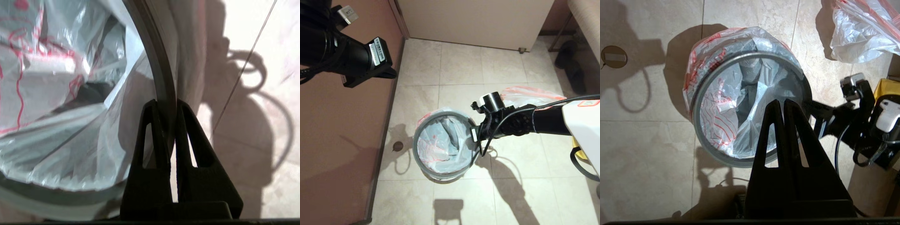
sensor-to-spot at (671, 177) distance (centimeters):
73
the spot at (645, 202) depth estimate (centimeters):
72
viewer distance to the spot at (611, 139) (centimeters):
64
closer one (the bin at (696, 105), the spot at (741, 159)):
bin at (696, 105)
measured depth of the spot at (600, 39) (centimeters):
57
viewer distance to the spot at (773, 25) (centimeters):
68
